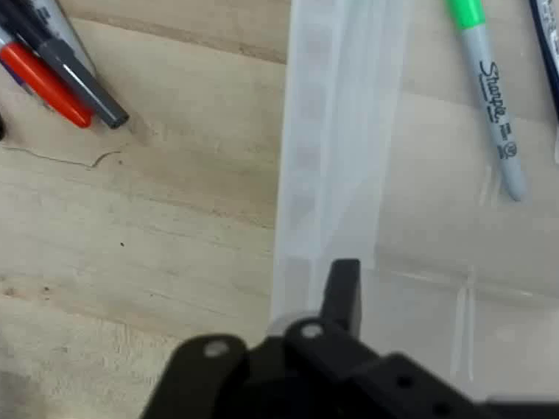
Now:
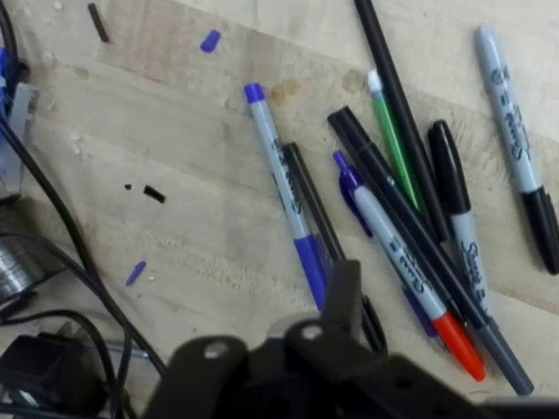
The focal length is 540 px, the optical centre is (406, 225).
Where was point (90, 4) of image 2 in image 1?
out of view
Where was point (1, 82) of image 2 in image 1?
out of view
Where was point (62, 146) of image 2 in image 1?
out of view
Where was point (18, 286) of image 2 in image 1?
out of view
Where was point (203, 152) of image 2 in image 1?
out of view
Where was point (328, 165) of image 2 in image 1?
out of view
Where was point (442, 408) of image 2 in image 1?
on the gripper
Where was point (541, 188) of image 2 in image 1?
out of view
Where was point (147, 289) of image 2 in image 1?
out of view
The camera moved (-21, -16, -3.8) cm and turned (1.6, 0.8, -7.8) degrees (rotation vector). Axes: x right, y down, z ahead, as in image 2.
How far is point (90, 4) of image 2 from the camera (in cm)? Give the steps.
Same point in image 1: out of view, so can't triangulate
Estimated depth: about 29.7 cm
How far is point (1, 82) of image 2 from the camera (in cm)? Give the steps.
Same point in image 1: out of view, so can't triangulate
Estimated depth: about 30.5 cm
